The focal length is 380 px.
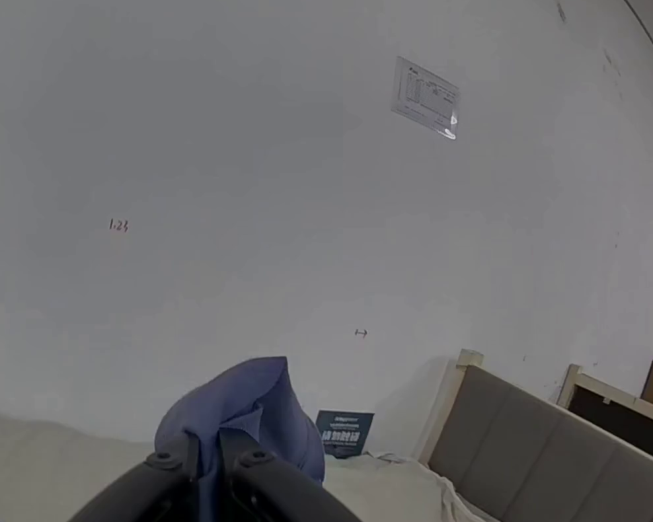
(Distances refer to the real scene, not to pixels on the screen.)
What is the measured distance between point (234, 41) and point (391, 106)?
413 millimetres

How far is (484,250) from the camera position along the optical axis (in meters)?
1.090

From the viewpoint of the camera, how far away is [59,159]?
0.607 m

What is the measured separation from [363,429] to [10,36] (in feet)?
4.357

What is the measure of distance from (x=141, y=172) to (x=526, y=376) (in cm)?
142.0

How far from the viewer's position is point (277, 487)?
0.236ft

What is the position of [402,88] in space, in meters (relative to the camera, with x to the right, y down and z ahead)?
(0.219, -0.441, 0.923)

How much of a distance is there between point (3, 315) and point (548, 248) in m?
1.624

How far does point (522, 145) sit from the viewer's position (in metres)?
1.136

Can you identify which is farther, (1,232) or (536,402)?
(536,402)

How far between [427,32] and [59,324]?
1.206 metres

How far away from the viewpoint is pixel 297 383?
0.884 metres

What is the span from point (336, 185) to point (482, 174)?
49.2 cm

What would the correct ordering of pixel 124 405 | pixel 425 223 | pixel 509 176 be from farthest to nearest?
1. pixel 509 176
2. pixel 425 223
3. pixel 124 405

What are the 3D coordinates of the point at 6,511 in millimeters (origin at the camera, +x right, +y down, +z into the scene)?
(-440, 385, 326)

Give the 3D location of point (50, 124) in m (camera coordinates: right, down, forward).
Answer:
(-0.543, -0.294, 0.589)

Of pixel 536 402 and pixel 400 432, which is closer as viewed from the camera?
pixel 536 402

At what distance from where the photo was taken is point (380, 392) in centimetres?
99.3

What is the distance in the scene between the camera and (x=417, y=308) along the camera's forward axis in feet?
3.293

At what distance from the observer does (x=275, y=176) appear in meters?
0.803

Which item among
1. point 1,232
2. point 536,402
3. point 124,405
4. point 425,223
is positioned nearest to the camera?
point 1,232

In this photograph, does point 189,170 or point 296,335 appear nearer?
point 189,170

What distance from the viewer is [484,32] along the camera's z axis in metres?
1.043
